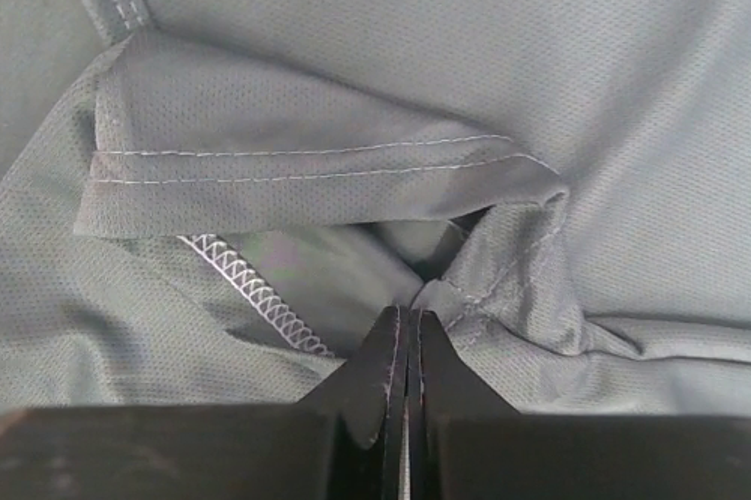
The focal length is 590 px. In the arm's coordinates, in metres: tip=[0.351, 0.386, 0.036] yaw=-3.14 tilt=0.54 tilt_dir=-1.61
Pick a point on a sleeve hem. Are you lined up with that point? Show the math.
Sleeve hem: pixel (314, 162)
Going straight down, the gripper lands at: (408, 296)
Offset right in the image ~ -0.022 m
Offset up in the image ~ 0.041 m
Image right, in the arm's axes = (cos(yaw), sin(yaw)) = (cos(-3.14), sin(-3.14)) = (-1.000, -0.002)
Image up, in the arm's axes = (-sin(yaw), cos(yaw)) = (0.002, -1.000)
Move = offset right * image right + offset up * image up = -0.022 * (-1.000, -0.002) + 0.041 * (0.002, -1.000) = (0.022, -0.041) m
Target = tip + move = (0.351, 0.386) + (0.022, -0.041) = (0.373, 0.345) m
Length of the move = sqrt(0.022**2 + (-0.041)**2) = 0.047 m
Lined up (within 0.02 m)? 0.047 >= 0.02, so no
